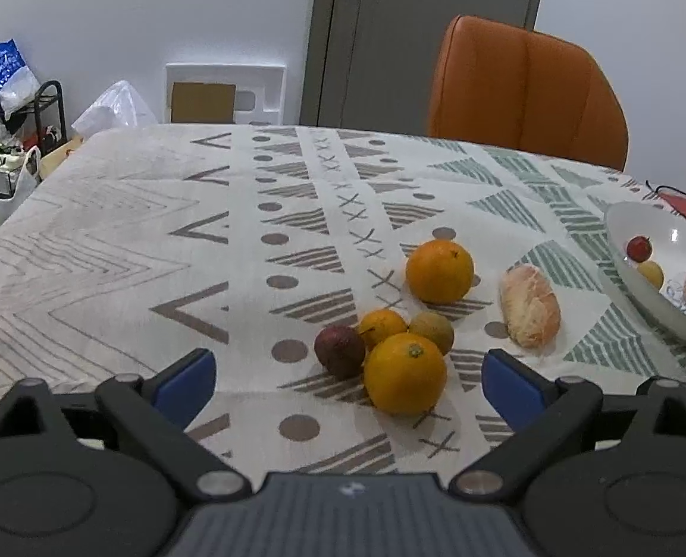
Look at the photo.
camera range to the point at (545, 285) (inches) = 10
depth to the point at (394, 123) (inches) = 66
farther from lens, the point at (82, 402) or the point at (413, 89) = point at (413, 89)
depth to the point at (422, 349) (inches) = 8
nearer item, the point at (131, 314) vs the point at (398, 260) = point at (131, 314)
the point at (82, 402)–the point at (398, 260) distance (inches) = 9
